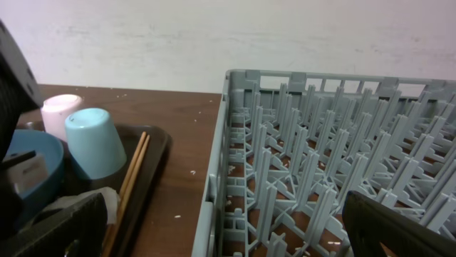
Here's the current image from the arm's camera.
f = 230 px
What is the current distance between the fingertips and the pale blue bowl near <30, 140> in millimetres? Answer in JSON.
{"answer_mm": 377}
